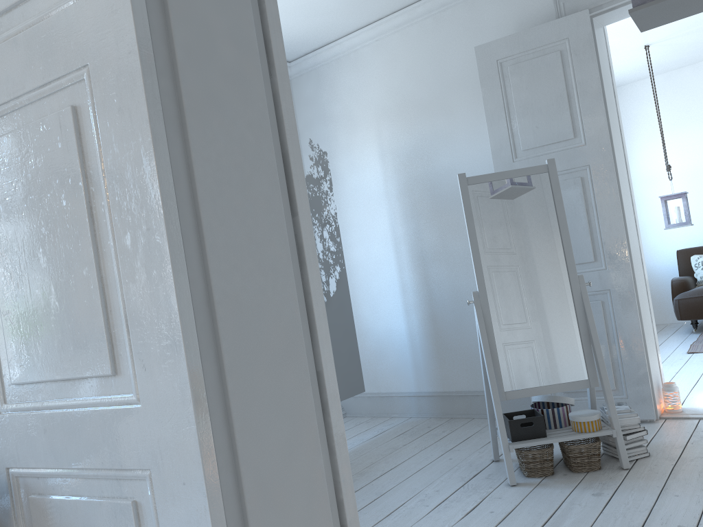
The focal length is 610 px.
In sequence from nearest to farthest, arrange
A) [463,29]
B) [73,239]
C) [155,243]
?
[155,243], [73,239], [463,29]

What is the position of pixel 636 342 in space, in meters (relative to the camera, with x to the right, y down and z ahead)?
(1.59, 0.38, 3.40)

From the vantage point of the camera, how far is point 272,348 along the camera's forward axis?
1160mm

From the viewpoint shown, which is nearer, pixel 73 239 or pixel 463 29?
pixel 73 239

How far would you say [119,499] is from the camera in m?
1.11

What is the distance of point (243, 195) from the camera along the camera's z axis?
1.15m

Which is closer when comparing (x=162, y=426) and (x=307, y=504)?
(x=162, y=426)

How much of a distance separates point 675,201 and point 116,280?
575 centimetres

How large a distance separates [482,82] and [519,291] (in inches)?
57.3

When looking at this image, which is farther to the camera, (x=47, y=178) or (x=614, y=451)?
(x=614, y=451)

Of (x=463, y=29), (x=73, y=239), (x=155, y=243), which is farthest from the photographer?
(x=463, y=29)

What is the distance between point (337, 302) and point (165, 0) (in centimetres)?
316

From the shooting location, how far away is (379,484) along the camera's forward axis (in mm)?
3094

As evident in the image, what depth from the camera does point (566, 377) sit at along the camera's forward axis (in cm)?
294

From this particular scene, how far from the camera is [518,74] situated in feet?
11.9

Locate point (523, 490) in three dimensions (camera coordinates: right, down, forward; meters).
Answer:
(0.77, 0.96, 2.71)

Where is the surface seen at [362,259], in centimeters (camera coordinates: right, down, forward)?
(8, -11, 462)

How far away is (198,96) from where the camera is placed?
1.10 meters

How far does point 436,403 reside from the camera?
4312 millimetres

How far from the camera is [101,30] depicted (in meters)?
1.04

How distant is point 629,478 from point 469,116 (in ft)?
7.82

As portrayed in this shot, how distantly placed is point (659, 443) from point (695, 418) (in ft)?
1.53

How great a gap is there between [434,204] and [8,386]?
3301mm
